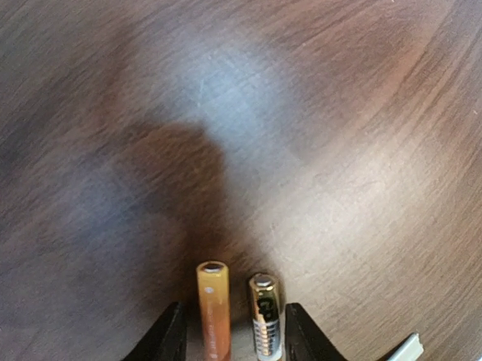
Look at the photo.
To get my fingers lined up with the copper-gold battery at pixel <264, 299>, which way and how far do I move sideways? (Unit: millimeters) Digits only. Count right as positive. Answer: 10
